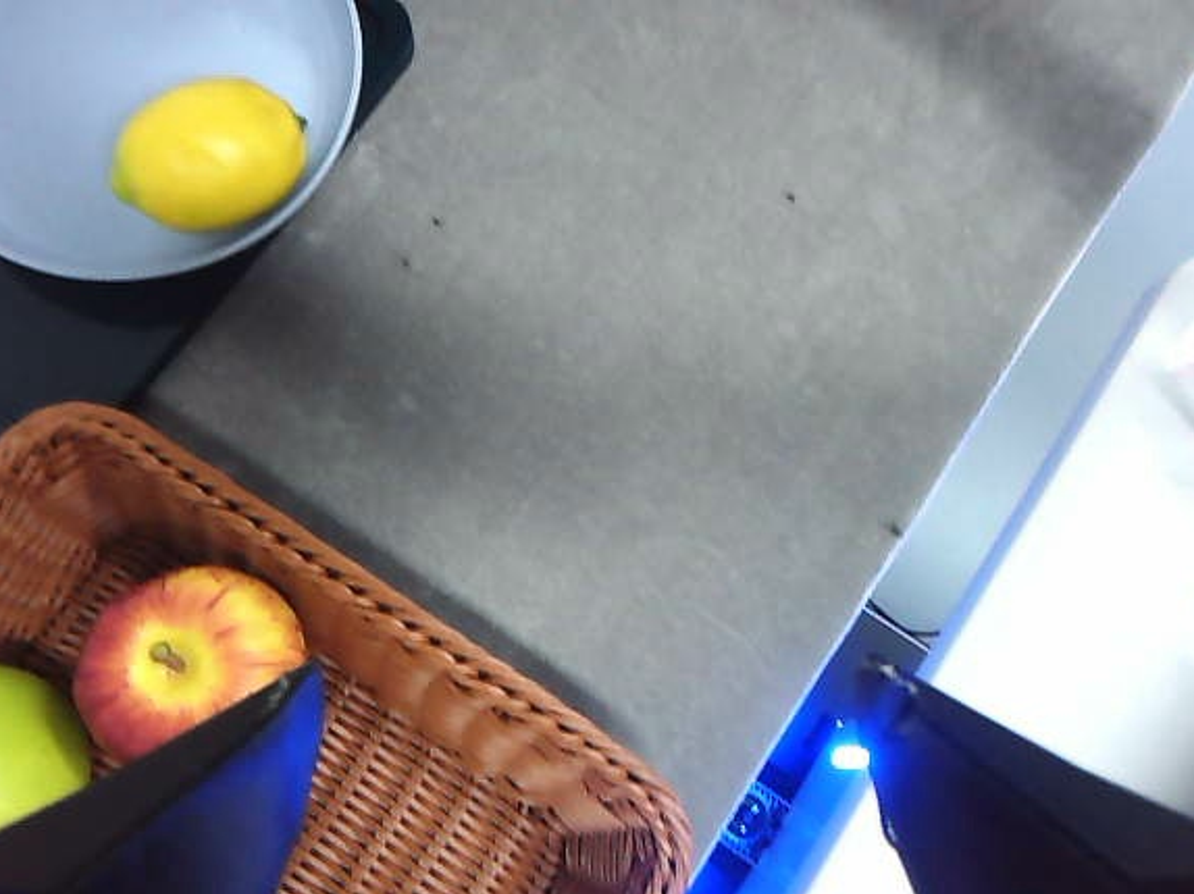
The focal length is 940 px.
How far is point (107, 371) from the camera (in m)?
0.414
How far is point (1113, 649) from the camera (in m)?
0.414
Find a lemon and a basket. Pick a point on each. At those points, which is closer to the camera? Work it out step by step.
Lemon: at (211, 154), depth ~ 38.2 cm
Basket: at (487, 851), depth ~ 8.1 cm
Depths: 8.1 < 38.2
Closer to the camera: basket
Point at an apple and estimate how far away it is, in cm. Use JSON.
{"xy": [200, 635], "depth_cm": 32.2}
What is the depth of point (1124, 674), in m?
0.413
